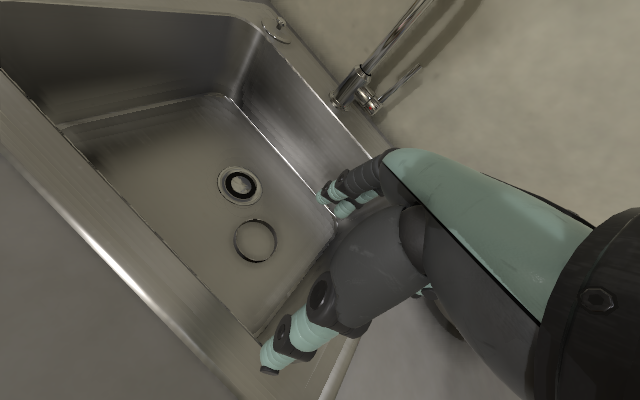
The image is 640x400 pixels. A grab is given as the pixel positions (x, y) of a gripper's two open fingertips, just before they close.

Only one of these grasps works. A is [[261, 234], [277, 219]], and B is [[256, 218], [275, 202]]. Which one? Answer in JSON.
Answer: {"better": "A", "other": "finger_hits_object"}

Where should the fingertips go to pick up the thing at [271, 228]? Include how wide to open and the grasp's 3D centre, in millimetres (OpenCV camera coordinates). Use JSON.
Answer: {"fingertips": [[258, 235], [279, 219]], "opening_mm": 60, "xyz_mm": [-99, 54, 476]}

